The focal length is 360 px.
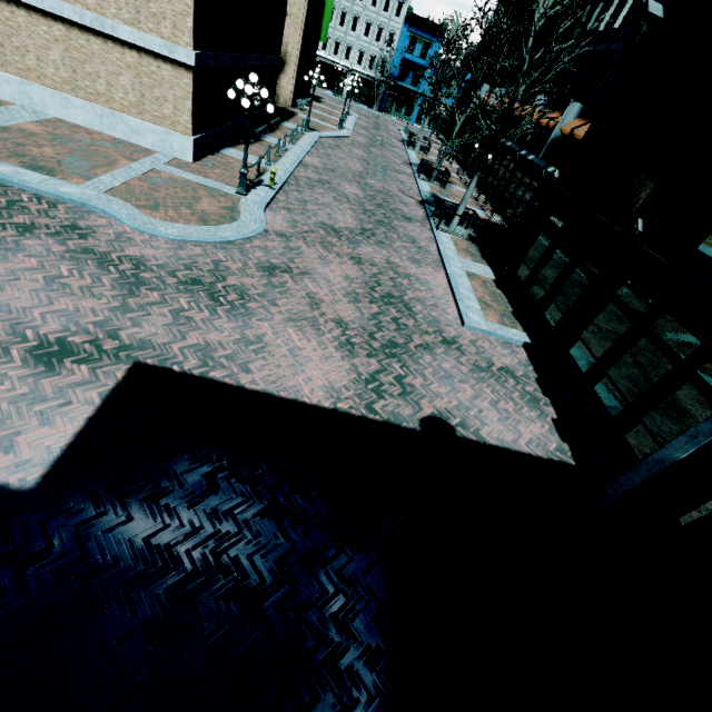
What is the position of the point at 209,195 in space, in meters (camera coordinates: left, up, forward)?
(5.09, 5.60, 12.40)

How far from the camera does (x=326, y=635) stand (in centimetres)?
432

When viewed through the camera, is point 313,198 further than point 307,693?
Yes

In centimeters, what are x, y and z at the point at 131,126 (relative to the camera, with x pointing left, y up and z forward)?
(850, 871, 1349)

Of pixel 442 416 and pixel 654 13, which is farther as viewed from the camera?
pixel 654 13

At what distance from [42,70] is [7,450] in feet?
50.0

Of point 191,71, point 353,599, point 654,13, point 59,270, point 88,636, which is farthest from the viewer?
point 191,71

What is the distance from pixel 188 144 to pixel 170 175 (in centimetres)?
210

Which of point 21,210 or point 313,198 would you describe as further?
point 313,198

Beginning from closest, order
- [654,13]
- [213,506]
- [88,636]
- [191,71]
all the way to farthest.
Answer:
[88,636]
[213,506]
[654,13]
[191,71]

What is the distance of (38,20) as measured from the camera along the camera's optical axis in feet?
38.7

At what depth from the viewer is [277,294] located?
9.40 meters

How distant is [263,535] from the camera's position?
4.93 metres

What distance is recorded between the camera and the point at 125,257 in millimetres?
8578

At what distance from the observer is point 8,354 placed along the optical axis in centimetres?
578

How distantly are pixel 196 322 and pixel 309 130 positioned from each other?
2411cm

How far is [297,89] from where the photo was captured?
31.8 metres

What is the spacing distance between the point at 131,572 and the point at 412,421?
516cm

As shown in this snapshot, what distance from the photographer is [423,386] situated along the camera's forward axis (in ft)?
27.6

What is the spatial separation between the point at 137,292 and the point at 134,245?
2075 millimetres

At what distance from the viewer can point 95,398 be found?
5664 millimetres

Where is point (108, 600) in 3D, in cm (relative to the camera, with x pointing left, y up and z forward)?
(275, -271, 396)

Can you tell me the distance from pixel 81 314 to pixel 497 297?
12.6 m
